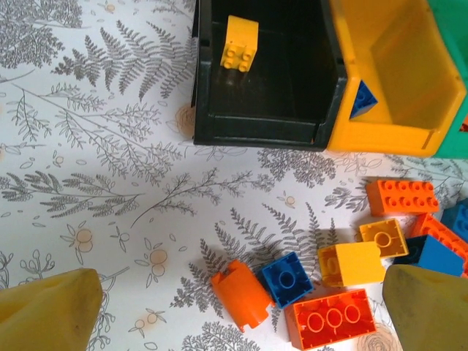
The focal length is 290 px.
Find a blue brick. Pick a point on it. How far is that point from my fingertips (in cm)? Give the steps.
Where the fingertips would meet: pixel (241, 280), depth: about 9.4 cm
Blue brick: pixel (288, 278), depth: about 22.1 cm
Forward = object depth - fingertip depth = 22.1 - 9.4 = 12.7 cm
Right of the fingertips: about 3.9 cm
Down from the fingertips: about 4.6 cm
Total distance = sqrt(forward^2 + right^2 + down^2) = sqrt(12.7^2 + 3.9^2 + 4.6^2) = 14.1 cm
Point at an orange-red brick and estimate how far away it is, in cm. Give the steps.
Position in the image: (330, 318)
Edge pixels: (288, 329), (370, 309)
Apparent size = sqrt((370 - 288)^2 + (329 - 309)^2) = 84 px
Actual size: about 6.7 cm
Distance = focal length * actual size / apparent size = 290 * 6.7 / 84 = 23.1 cm
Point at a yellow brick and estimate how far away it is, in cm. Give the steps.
Position in the image: (351, 264)
Edge pixels: (320, 268), (381, 260)
Apparent size = sqrt((381 - 320)^2 + (268 - 260)^2) = 62 px
Actual size: about 4.9 cm
Distance = focal length * actual size / apparent size = 290 * 4.9 / 62 = 22.9 cm
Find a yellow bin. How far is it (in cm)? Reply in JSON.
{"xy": [395, 80], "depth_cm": 32.5}
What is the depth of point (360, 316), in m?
0.22
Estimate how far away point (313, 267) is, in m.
0.25
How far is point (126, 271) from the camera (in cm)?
21.3
